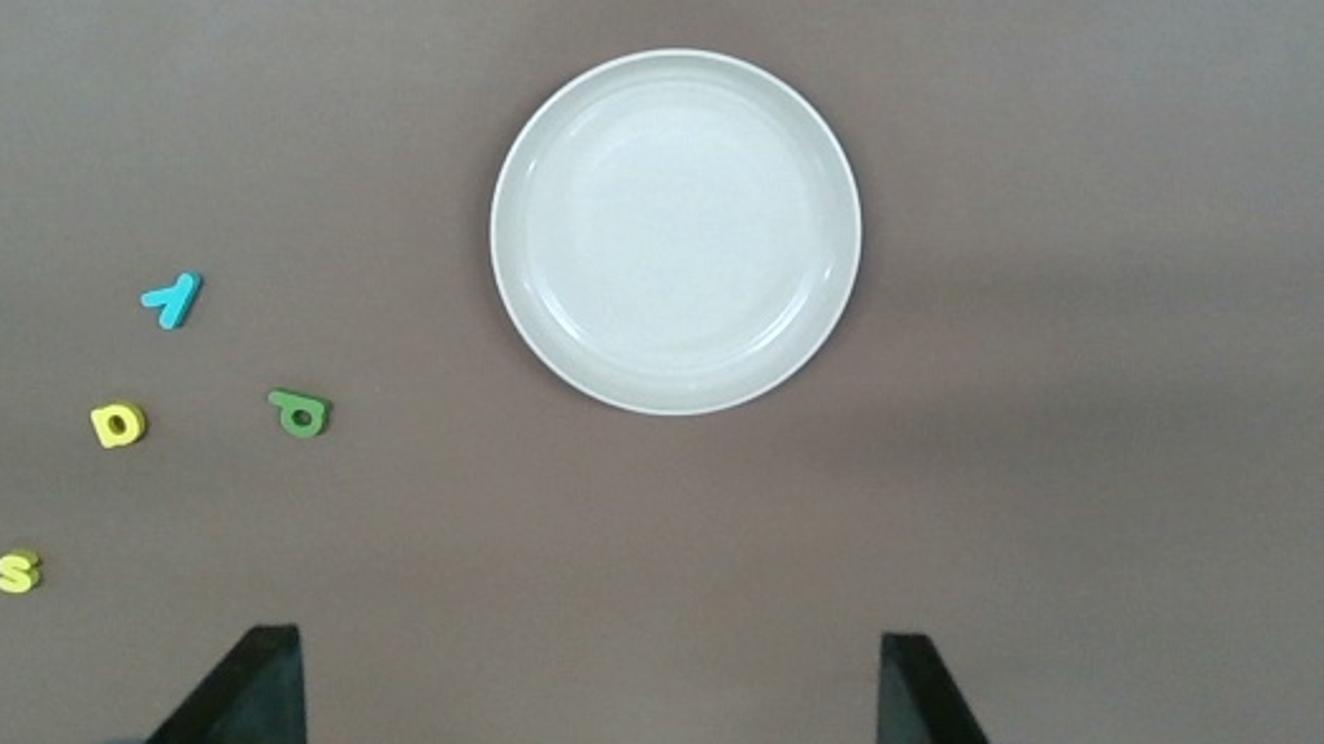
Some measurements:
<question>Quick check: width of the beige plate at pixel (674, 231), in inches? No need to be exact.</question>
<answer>8</answer>
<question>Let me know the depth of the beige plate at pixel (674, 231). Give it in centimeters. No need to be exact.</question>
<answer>54</answer>
